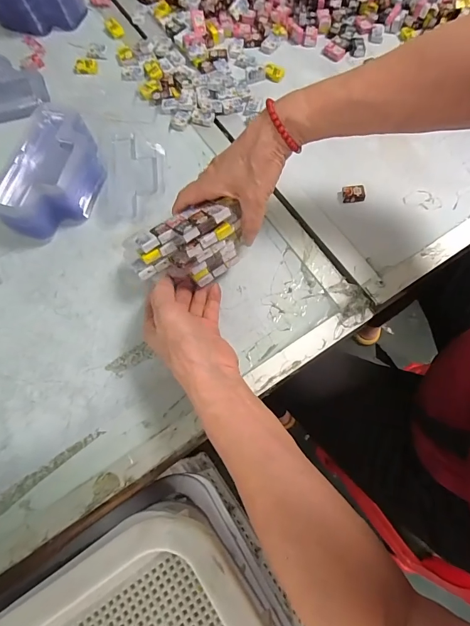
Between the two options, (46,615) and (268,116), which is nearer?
(46,615)

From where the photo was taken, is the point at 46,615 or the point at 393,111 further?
the point at 393,111

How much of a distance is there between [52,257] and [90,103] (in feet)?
0.739

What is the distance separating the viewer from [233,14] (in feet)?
1.719

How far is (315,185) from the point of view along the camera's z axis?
426 mm

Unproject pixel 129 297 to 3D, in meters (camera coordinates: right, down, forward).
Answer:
(-0.107, -0.014, 0.398)

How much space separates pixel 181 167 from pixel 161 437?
12.39 inches

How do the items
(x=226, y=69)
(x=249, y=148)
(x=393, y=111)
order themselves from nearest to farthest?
(x=393, y=111)
(x=249, y=148)
(x=226, y=69)

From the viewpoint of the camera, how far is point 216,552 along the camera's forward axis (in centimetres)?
24.0

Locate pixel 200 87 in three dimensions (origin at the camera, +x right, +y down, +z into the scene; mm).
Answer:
(-38, -288, 485)

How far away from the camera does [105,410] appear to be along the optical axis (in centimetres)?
36.0

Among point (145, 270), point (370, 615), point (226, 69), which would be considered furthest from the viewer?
point (226, 69)

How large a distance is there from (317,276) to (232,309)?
0.098m

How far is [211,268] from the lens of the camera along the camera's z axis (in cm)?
36.5

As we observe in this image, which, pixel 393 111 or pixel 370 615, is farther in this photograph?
pixel 393 111

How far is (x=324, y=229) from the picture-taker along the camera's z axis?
1.318 ft

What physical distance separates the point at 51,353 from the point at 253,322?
0.208 metres

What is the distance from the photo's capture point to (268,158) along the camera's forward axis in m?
0.311

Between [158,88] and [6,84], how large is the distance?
0.184 metres

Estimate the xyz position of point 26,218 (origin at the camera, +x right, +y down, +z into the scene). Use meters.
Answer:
(-0.206, -0.094, 0.396)

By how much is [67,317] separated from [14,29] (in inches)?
18.38

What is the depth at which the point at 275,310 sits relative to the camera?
0.375 m

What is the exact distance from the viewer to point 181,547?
9.50 inches
